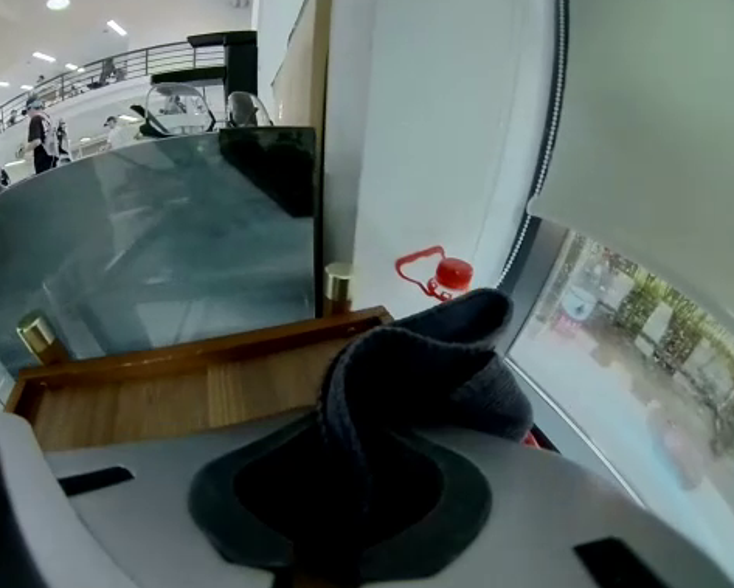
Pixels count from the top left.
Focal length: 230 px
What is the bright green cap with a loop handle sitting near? The cap is red, not green; it's near the dark cloth.
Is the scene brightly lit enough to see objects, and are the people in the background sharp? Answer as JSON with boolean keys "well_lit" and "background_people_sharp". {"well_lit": true, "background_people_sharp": false}
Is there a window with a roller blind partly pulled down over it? Yes, on the right side.
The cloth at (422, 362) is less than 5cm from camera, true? No
